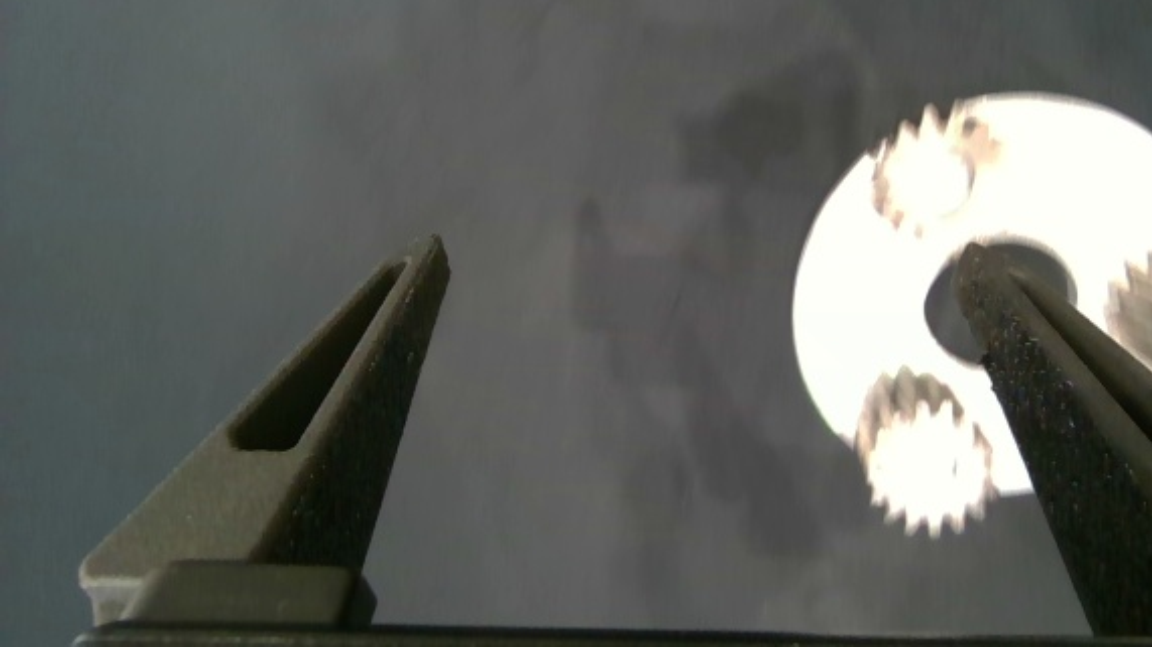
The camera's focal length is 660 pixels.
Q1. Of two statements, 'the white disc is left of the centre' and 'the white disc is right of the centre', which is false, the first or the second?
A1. the first

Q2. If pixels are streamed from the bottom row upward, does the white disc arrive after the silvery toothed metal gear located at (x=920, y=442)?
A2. yes

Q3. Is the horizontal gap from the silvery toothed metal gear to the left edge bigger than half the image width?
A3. yes

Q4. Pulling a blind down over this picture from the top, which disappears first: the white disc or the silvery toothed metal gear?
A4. the white disc

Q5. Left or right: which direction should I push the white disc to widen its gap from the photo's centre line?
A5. right

